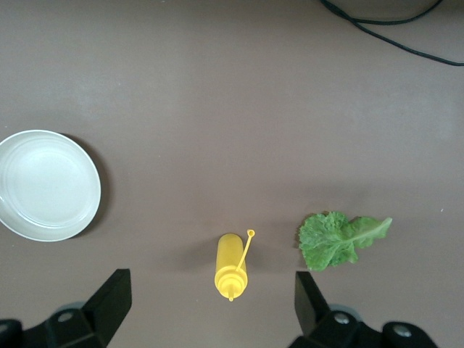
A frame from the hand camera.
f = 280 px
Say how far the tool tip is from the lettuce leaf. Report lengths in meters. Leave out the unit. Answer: 0.414
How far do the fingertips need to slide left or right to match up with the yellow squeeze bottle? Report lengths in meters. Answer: 0.009 to the right
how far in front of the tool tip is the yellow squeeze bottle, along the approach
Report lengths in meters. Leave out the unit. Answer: 0.220
